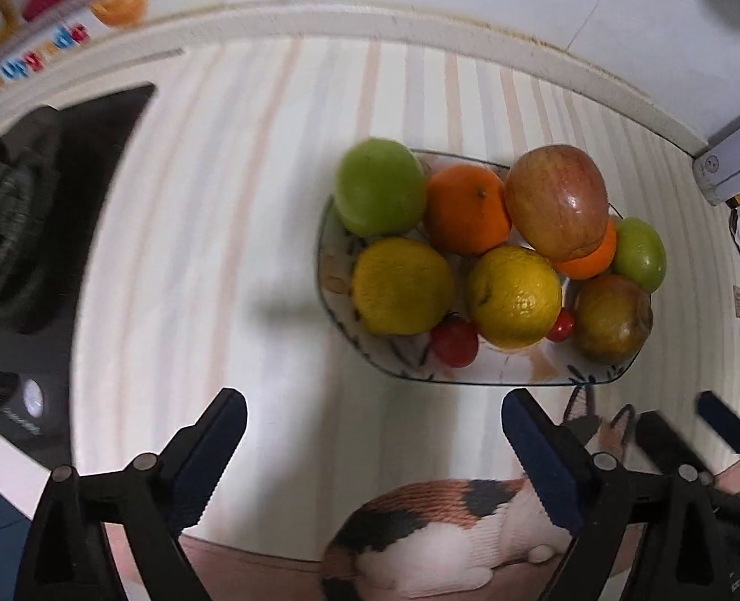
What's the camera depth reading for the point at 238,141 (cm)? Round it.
25

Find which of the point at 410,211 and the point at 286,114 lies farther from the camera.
point at 286,114

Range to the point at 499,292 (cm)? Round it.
17

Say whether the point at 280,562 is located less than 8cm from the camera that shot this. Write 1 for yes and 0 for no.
0

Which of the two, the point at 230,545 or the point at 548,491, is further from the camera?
point at 230,545

